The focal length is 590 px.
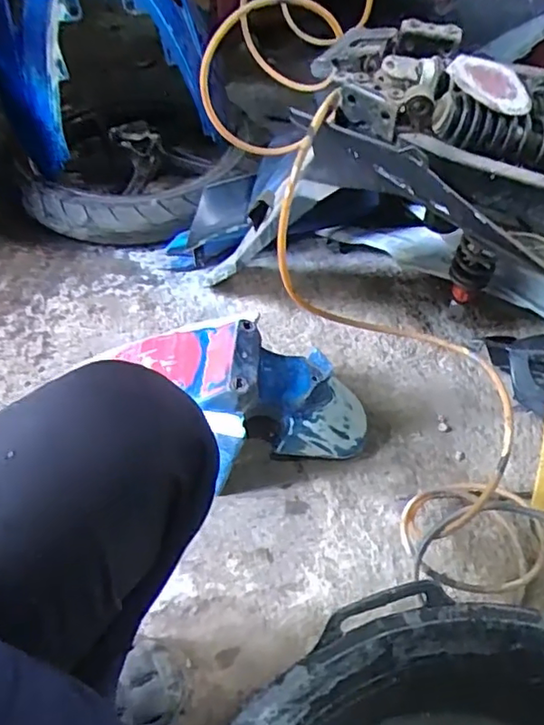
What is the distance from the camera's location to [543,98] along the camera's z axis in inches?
23.30

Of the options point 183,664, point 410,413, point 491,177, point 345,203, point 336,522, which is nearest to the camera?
point 491,177

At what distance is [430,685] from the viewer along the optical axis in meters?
0.515

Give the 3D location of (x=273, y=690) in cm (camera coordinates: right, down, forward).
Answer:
(0.2, 25.4, 46.3)

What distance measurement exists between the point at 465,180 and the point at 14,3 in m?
0.928

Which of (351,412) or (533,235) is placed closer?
(533,235)

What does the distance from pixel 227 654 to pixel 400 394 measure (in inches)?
16.42

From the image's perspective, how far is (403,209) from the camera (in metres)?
0.974

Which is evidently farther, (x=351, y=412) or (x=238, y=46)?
(x=238, y=46)

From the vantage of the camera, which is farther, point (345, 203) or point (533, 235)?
point (345, 203)

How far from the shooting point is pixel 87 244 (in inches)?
40.82

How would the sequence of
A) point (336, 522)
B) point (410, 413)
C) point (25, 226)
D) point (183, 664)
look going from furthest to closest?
point (25, 226)
point (410, 413)
point (336, 522)
point (183, 664)

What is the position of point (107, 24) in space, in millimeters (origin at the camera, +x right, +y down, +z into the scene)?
(-364, -751, 1329)

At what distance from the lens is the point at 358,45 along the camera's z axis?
0.618 m

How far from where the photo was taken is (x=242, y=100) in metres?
1.393

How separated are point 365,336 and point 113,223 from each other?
1.481ft

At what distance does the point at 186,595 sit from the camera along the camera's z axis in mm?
683

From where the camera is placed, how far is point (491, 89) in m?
0.538

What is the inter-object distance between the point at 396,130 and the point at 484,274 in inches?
14.18

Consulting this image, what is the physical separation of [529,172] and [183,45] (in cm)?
74.7

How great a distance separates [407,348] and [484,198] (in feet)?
1.232

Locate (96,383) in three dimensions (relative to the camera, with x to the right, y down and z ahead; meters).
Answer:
(-0.106, 0.013, 0.367)

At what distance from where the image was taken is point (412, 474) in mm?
784
